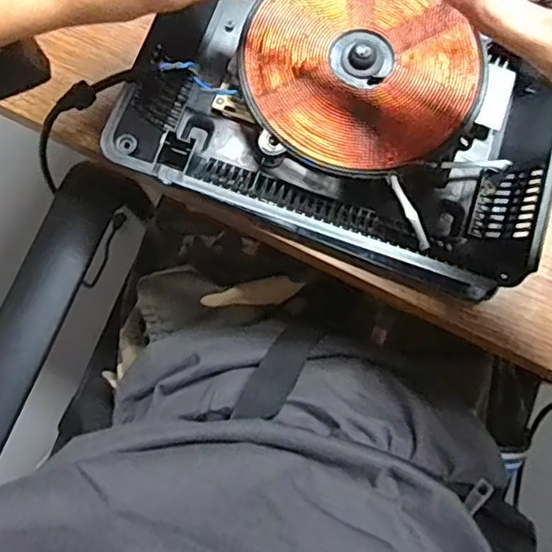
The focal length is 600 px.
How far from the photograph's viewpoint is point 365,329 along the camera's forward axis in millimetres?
524

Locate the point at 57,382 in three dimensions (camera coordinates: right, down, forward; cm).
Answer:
(-24.5, 11.6, 68.1)

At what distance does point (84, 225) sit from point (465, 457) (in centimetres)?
36.3

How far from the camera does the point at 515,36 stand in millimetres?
250

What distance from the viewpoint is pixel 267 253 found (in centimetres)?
52.4

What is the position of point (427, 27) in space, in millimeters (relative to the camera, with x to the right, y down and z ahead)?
(100, -164, 386)

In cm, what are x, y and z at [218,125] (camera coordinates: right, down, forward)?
(-4.0, -10.5, 40.8)

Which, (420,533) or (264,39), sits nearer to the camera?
(264,39)

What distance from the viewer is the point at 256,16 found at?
0.383m

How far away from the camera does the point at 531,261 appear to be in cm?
36.8

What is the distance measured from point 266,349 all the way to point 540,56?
1.044 feet

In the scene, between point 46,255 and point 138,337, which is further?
point 138,337

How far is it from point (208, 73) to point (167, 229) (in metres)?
0.190

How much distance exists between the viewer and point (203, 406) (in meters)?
0.492

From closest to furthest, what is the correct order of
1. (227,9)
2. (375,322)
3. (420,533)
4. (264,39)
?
(264,39), (227,9), (420,533), (375,322)

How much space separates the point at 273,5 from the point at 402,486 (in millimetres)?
348

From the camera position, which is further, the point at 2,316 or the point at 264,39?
the point at 2,316

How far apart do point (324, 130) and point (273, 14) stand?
0.288 feet

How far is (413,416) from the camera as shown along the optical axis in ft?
1.629

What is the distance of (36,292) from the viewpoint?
1.621 ft

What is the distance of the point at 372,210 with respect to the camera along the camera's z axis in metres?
0.405

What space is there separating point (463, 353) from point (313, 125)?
267 mm

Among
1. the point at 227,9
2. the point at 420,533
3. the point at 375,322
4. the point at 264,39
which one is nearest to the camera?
the point at 264,39
